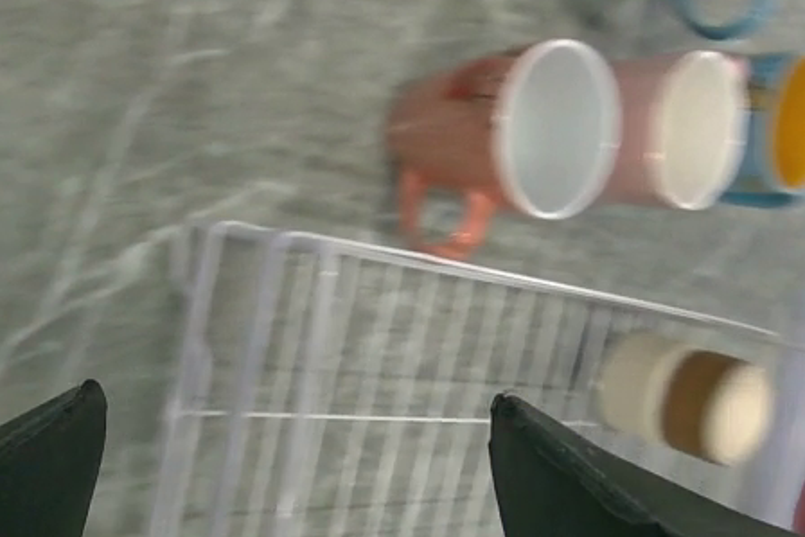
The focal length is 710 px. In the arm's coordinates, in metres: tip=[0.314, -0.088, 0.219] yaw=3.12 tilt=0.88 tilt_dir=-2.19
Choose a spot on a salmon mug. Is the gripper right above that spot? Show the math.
Salmon mug: at (496, 139)
Going straight down, the gripper lands at: (57, 285)
Gap right in the picture ≈ 0.164 m
Gap up in the picture ≈ 0.067 m
Picture right, in the arm's axes = (cos(yaw), sin(yaw)) = (cos(3.12), sin(3.12)) = (-1.000, 0.022)
Picture up, in the arm's axes = (-sin(yaw), cos(yaw)) = (-0.022, -1.000)
Move = gap right · picture right + gap up · picture up = 0.164 · (-1.000, 0.022) + 0.067 · (-0.022, -1.000) = (-0.165, -0.063) m
Target = tip + move = (0.314, -0.088) + (-0.165, -0.063) = (0.149, -0.151) m
Length of the move = √((-0.165)² + (-0.063)²) = 0.177 m
Lined up (within 0.02 m)? 0.177 ≥ 0.02, so no
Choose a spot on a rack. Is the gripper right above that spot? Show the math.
Rack: at (344, 482)
Going straight down, the gripper lands at: (57, 285)
Gap right in the picture ≈ 0.164 m
Gap up in the picture ≈ -0.135 m
Picture right, in the arm's axes = (cos(yaw), sin(yaw)) = (cos(3.12), sin(3.12)) = (-1.000, 0.022)
Picture up, in the arm's axes = (-sin(yaw), cos(yaw)) = (-0.022, -1.000)
Move = gap right · picture right + gap up · picture up = 0.164 · (-1.000, 0.022) + (-0.135) · (-0.022, -1.000) = (-0.161, 0.139) m
Target = tip + move = (0.314, -0.088) + (-0.161, 0.139) = (0.153, 0.051) m
Length of the move = √((-0.161)² + 0.139²) = 0.213 m
Lined up (within 0.02 m)? 0.213 ≥ 0.02, so no
